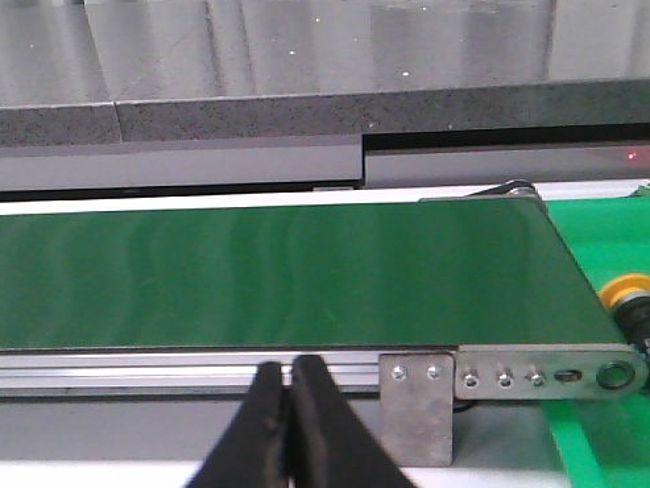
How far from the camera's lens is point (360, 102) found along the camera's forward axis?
55.9 centimetres

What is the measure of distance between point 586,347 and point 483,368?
4.4 cm

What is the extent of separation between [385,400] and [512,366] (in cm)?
5.9

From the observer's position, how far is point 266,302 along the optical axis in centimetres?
33.1

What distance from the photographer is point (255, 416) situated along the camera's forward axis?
3.58 inches

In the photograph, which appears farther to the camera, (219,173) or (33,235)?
(219,173)

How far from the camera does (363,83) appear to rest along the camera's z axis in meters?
0.580

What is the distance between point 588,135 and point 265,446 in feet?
1.917

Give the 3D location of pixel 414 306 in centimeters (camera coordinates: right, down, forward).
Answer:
(4.4, 3.1, 32.4)

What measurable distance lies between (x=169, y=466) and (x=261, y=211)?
0.547 feet

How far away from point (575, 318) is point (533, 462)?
76 millimetres

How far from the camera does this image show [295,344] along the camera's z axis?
0.301m

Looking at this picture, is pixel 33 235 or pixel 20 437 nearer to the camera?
pixel 20 437

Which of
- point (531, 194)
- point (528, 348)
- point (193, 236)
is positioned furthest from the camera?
point (531, 194)

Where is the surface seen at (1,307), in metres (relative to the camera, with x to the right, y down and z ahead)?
(-0.170, 0.034, 0.334)

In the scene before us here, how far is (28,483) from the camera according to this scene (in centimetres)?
32.3

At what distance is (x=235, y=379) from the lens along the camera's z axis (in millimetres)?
305

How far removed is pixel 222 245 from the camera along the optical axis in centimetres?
38.4

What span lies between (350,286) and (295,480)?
249mm

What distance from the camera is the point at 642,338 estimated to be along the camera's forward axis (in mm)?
362

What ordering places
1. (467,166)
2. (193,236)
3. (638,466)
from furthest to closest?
(467,166)
(193,236)
(638,466)

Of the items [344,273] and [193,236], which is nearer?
[344,273]

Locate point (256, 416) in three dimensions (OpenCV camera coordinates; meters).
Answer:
(-0.010, 0.024, 0.091)
